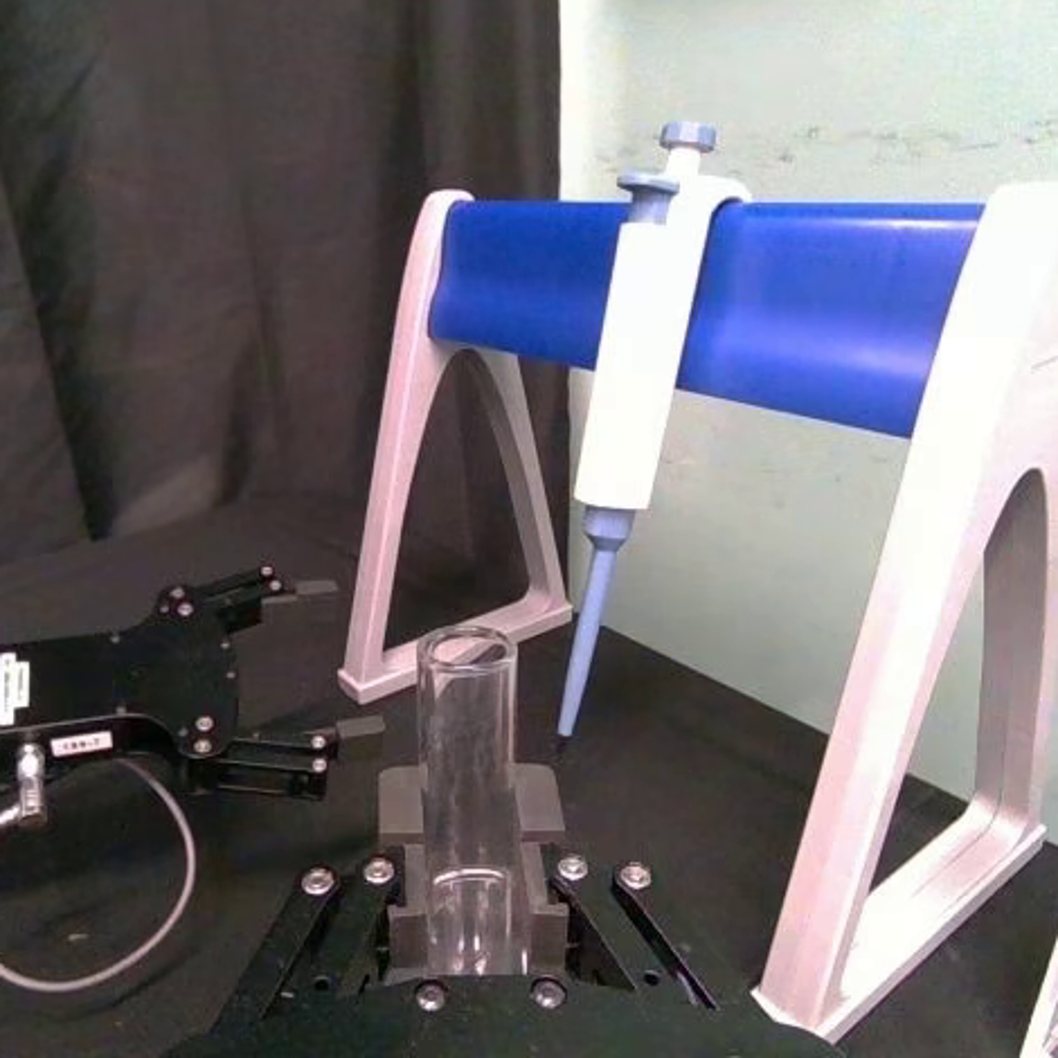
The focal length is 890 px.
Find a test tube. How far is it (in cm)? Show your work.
Pixel: (453, 766)
Opposite edges: (424, 802), (513, 799)
Size in pixels = sqrt((513 - 424)^2 + (802 - 799)^2) = 89 px
Physical size: about 1.5 cm
Distance from the camera = focal length * physical size / size in pixels = 890 * 1.5 / 89 = 15.0 cm
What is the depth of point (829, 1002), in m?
0.30
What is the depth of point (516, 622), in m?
0.58
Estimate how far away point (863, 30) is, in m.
0.61
